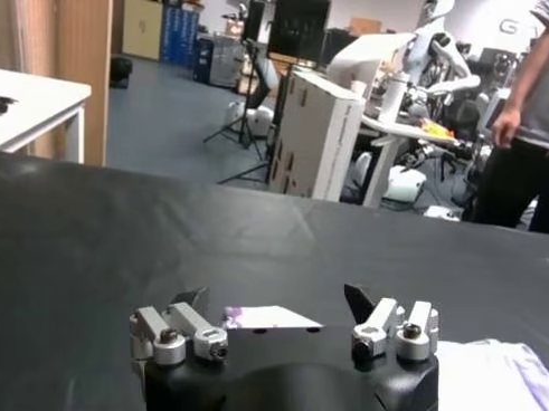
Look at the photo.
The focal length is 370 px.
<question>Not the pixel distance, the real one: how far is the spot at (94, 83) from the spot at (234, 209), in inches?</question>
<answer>roughly 67.3 inches</answer>
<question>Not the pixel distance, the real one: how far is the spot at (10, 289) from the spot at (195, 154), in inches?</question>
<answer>roughly 107.5 inches</answer>
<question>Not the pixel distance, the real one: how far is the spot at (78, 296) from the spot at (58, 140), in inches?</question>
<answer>roughly 84.0 inches</answer>
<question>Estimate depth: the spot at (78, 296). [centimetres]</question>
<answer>32.3 centimetres from the camera.</answer>
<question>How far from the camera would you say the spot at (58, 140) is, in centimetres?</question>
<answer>About 210.0 centimetres from the camera.</answer>
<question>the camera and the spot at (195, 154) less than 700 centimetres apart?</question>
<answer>Yes</answer>
